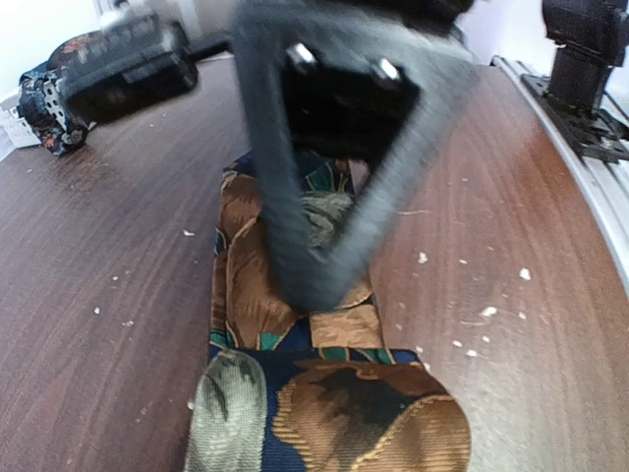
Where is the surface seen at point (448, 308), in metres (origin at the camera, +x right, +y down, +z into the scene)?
(0.054, 0.027, 0.133)

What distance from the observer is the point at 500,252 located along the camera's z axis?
152 millimetres

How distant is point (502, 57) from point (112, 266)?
591 millimetres

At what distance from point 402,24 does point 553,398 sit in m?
0.14

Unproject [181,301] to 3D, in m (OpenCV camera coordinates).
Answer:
(-0.066, 0.026, 0.144)

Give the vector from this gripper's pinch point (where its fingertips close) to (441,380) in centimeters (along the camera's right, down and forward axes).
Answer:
(4.3, -0.3, 1.8)

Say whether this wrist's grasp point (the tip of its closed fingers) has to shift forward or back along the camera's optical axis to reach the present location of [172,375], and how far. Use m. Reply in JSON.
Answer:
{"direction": "forward", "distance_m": 0.026}

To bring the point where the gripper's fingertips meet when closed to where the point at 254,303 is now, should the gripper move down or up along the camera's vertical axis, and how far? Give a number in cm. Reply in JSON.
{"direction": "up", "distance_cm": 3.1}

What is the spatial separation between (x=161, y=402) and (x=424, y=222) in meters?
0.15

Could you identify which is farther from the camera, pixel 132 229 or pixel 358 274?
pixel 132 229

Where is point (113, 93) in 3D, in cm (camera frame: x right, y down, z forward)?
(-7.7, -5.6, 9.6)

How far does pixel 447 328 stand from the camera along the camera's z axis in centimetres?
12.6

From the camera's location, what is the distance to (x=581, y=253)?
14.6 centimetres

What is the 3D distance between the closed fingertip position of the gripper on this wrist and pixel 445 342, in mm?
58

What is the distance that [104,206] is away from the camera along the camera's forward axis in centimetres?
20.5

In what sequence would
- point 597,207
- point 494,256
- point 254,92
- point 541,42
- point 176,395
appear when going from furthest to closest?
1. point 541,42
2. point 597,207
3. point 494,256
4. point 176,395
5. point 254,92

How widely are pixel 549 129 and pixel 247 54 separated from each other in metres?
0.30

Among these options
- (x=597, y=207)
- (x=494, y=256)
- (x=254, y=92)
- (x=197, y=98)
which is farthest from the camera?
(x=197, y=98)

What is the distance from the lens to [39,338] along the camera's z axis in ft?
0.42

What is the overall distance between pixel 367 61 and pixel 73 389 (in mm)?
171

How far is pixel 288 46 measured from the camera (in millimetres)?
69

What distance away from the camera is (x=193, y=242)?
0.17m

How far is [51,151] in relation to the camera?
0.29 metres

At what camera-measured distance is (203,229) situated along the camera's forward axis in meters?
0.18

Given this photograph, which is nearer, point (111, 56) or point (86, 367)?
point (111, 56)

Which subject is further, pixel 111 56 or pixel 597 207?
pixel 597 207

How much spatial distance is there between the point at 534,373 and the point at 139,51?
18.7 cm
